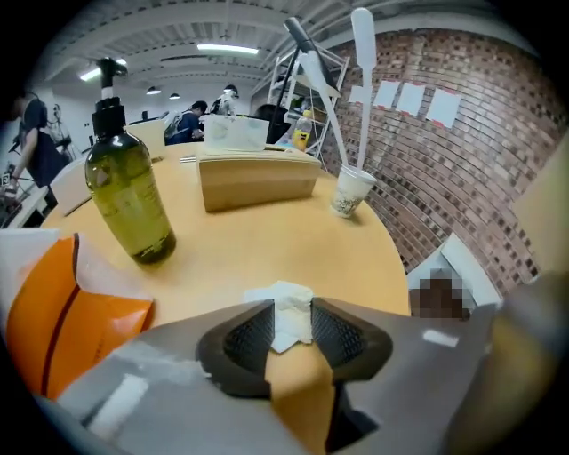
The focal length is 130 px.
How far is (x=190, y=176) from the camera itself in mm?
284

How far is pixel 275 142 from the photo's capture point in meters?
1.385

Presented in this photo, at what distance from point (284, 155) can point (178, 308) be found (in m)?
0.285

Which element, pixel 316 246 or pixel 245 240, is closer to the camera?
pixel 245 240

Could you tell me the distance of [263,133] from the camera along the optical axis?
0.716 feet

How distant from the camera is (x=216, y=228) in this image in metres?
0.184

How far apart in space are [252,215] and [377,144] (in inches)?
56.99

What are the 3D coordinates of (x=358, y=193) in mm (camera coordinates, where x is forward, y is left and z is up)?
(241, -137, 77)

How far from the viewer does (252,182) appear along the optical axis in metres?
0.222

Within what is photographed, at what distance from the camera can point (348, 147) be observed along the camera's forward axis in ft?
4.362

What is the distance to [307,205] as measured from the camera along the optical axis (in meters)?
0.291

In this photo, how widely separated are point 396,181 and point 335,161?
862mm

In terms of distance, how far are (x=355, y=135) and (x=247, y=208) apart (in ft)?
5.362

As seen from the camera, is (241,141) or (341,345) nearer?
(341,345)

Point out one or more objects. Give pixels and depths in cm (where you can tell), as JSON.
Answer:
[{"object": "small crumpled white tissue", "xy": [290, 307]}, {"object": "paper cup", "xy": [351, 190], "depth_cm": 24.1}, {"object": "green pump bottle", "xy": [128, 190]}, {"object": "wooden box", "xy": [256, 178], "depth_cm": 22.0}]

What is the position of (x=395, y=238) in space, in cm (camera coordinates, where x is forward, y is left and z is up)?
(100.0, -93.4, -5.6)

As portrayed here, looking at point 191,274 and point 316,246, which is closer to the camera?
point 191,274

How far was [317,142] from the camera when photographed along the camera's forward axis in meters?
1.707
